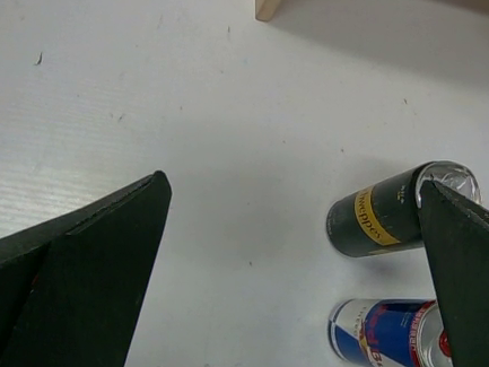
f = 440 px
Query: Determine if the end effector, advanced 6cm along its pointing direction, would still be short of the black can at (375, 221). Yes or no?
Result: Yes
Query: Am I to the right of the Red Bull can at (393, 335), meaning I should slide left? Yes or no?
Result: No
Query: the depth at the Red Bull can at (393, 335)?
Result: About 29.1cm
Query: The black can at (375, 221): left or right of the hand?
Result: Right
